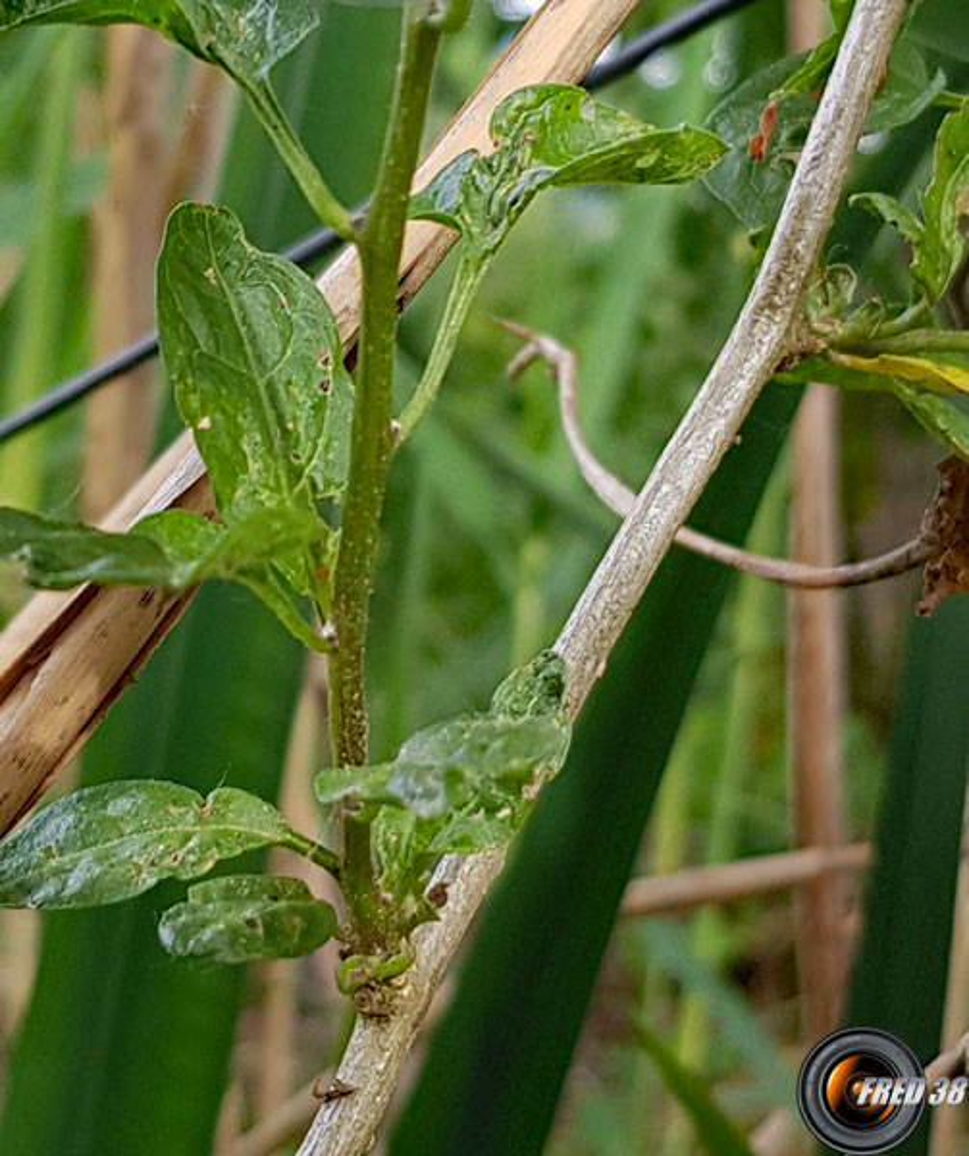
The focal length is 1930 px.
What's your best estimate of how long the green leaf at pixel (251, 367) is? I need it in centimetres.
3.9 cm

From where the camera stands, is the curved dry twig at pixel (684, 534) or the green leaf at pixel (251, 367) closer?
the green leaf

